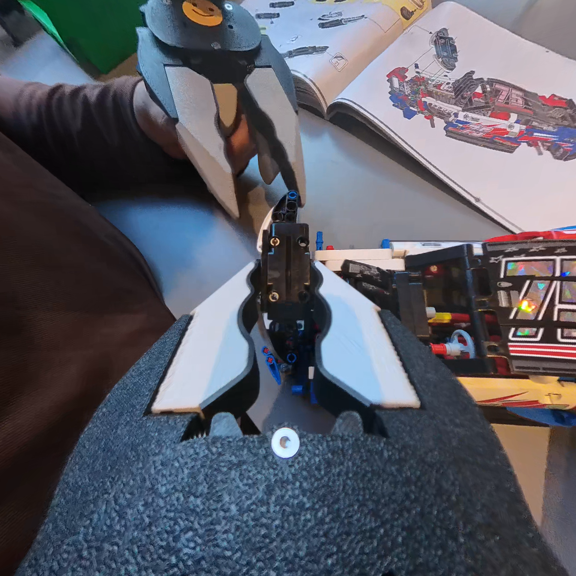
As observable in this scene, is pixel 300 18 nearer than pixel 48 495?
No

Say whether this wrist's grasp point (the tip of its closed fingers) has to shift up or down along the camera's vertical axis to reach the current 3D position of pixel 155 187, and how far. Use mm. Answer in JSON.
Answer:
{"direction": "up", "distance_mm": 108}

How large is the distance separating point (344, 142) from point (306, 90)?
7.1 centimetres

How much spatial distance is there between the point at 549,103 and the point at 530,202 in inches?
4.52

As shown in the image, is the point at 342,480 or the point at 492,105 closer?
the point at 342,480

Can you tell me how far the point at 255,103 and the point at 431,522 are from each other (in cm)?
20.5

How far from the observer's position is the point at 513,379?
0.447 feet

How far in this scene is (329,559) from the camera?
0.123 ft

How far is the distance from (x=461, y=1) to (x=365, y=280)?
1.339 feet

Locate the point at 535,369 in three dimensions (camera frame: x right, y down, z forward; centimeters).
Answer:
(12.0, 3.9, 11.7)

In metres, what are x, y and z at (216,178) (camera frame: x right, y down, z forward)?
(-0.043, -0.065, 0.143)

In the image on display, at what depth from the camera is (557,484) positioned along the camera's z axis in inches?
6.12

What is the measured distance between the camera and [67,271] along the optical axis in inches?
6.90

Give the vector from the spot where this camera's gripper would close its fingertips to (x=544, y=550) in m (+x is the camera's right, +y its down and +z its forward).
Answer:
(0.045, 0.059, -0.111)

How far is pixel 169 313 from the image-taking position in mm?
238

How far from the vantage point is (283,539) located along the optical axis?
39mm

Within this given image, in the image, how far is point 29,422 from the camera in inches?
5.10

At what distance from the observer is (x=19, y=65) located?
1.443 ft

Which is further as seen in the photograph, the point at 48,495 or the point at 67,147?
the point at 67,147

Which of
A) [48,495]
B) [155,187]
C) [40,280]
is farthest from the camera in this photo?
[155,187]

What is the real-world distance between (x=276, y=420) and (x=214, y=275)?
5.71 inches

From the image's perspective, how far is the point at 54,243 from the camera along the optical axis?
17.6 cm

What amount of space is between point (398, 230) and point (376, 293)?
10.7 centimetres

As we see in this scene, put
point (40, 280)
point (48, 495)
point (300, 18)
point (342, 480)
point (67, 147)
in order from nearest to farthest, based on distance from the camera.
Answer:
1. point (342, 480)
2. point (48, 495)
3. point (40, 280)
4. point (67, 147)
5. point (300, 18)

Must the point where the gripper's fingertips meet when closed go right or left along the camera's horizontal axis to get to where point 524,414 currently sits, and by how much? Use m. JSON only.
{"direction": "right", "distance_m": 0.145}

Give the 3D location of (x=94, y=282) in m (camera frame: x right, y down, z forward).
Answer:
(-0.152, -0.004, 0.191)

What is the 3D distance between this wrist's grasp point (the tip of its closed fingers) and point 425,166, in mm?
193
